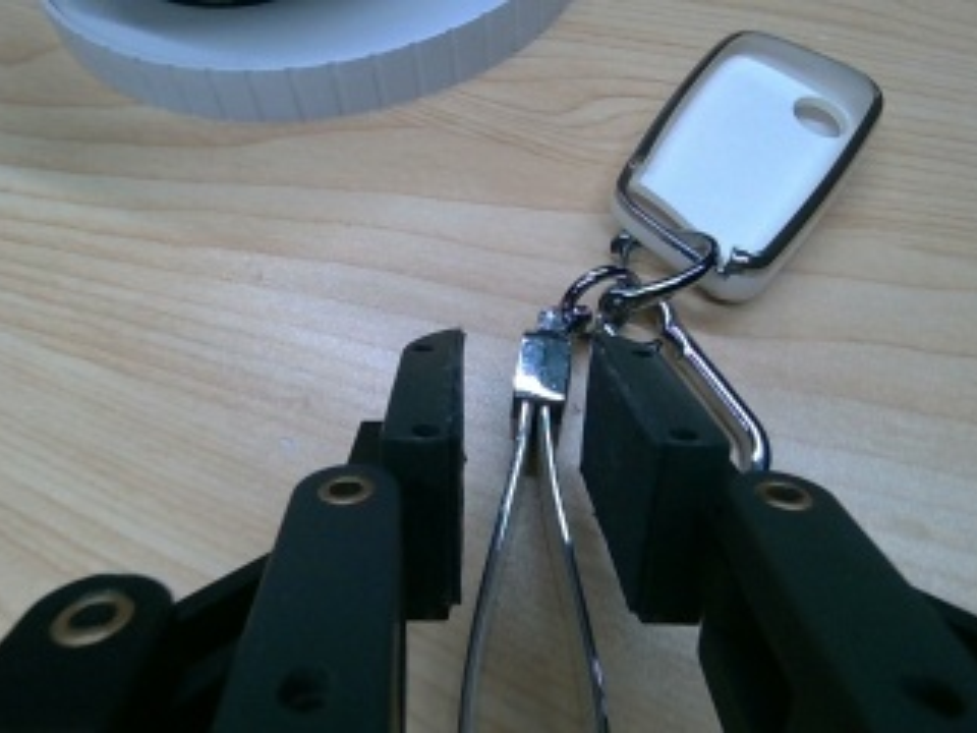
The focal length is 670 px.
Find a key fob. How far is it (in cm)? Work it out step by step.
Pixel: (749, 151)
Endpoints: (665, 107), (820, 206)
Size in pixels = √((820 - 665)² + (206 - 107)²) = 184 px
Real size ≈ 3.8 cm
Distance = focal length · real size / size in pixels = 670 · 3.8 / 184 = 13.8 cm
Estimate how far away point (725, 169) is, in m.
0.136
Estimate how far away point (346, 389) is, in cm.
13.1
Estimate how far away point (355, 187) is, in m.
0.156
